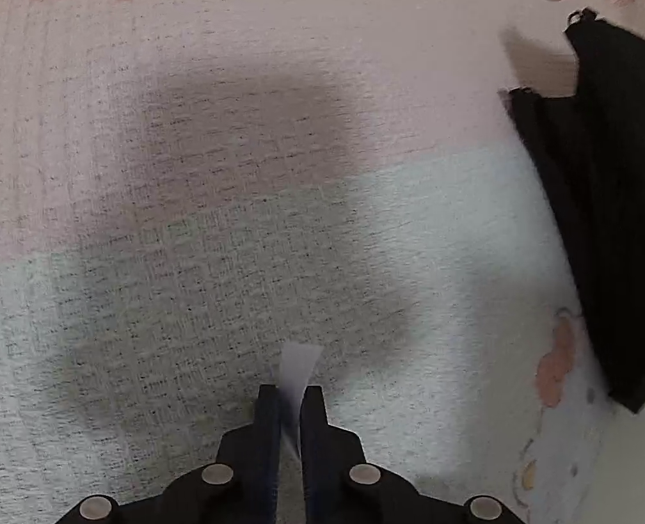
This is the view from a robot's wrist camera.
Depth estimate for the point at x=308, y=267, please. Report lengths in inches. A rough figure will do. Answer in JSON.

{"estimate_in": 5}

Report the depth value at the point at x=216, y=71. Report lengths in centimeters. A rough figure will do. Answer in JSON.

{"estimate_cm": 12}

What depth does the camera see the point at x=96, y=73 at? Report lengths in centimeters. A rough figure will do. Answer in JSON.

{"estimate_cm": 10}

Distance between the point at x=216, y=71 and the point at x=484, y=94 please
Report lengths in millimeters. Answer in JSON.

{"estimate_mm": 147}

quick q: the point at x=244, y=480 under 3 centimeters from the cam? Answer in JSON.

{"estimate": false}

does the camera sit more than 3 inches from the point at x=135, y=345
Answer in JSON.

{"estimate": true}

